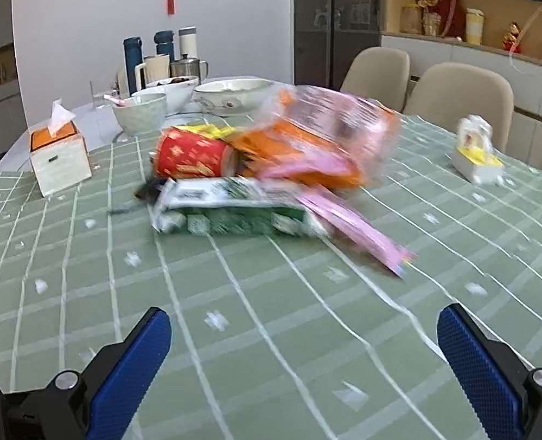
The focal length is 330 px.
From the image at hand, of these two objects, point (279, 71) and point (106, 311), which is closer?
point (106, 311)

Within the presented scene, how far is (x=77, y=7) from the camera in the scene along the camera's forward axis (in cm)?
135.5

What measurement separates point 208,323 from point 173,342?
2.9cm

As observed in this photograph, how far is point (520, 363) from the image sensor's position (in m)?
0.064

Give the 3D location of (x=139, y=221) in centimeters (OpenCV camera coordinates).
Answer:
(-14.2, 0.1, 33.8)

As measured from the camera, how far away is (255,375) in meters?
0.185

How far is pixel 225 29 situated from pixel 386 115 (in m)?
1.911

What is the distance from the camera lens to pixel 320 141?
334mm

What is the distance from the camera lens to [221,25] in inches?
71.33

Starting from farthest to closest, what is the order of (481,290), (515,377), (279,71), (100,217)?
(279,71)
(100,217)
(481,290)
(515,377)

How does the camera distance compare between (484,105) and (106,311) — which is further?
(484,105)

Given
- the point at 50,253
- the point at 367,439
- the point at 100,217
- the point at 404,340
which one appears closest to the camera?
the point at 367,439

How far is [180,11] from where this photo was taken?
1660 mm

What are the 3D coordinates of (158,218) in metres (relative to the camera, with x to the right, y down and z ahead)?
(-0.103, -0.002, 0.293)

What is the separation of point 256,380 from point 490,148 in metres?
0.406

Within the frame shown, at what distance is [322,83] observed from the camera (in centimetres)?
191.2

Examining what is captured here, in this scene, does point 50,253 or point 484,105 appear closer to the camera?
point 50,253

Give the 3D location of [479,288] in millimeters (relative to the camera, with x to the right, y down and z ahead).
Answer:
(168, 56, 229)

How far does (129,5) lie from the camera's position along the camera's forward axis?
4.913ft

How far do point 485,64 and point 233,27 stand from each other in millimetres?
1522

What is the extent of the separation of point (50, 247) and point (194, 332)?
211mm

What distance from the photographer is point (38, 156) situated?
1.261ft

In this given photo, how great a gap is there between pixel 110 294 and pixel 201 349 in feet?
0.323
